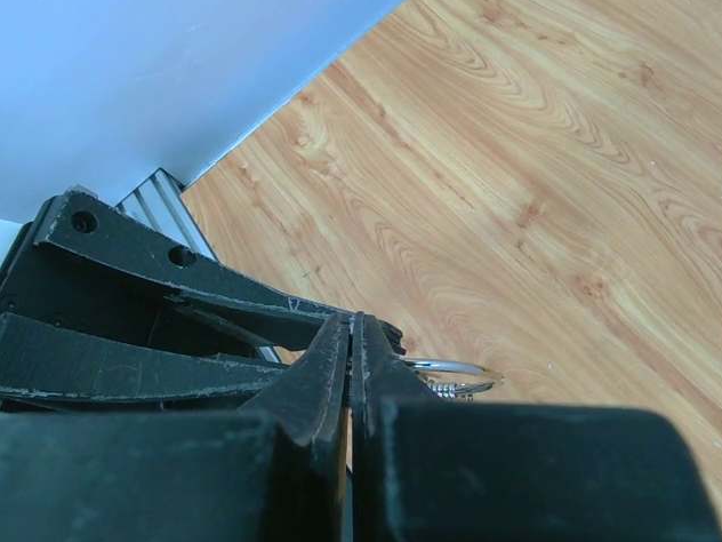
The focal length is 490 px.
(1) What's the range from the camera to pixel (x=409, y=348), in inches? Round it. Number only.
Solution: 19
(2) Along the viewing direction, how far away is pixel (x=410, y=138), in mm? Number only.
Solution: 545
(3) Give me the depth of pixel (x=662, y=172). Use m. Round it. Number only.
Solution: 0.45
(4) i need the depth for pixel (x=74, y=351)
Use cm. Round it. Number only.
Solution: 14
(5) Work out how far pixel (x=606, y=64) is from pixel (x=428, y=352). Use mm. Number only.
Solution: 344
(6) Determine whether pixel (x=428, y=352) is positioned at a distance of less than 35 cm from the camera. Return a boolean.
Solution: false
